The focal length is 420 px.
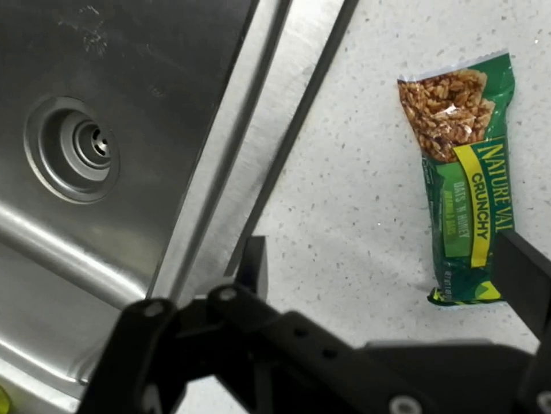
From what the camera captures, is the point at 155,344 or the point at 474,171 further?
the point at 474,171

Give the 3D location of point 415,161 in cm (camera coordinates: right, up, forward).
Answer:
(7.9, 2.6, 23.0)

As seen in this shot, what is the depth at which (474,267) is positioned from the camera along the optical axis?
21.6 cm

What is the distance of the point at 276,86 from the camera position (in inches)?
9.24

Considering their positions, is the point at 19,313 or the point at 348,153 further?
the point at 19,313

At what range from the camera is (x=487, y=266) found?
0.704ft

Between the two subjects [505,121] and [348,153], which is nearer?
[505,121]

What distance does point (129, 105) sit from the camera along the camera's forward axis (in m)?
0.417

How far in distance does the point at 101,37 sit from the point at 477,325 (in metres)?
0.396

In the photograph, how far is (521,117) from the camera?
20.7cm

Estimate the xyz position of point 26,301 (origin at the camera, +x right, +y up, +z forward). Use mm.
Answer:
(-259, -98, 454)

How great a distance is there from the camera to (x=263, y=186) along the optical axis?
25.9cm

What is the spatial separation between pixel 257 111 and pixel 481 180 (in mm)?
126

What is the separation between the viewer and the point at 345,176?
0.245 meters

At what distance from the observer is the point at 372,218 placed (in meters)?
0.250

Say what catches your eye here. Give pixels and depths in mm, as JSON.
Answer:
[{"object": "packet", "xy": [463, 190], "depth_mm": 203}]

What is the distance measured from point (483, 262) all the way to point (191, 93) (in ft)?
0.950

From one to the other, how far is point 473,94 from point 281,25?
0.348 feet
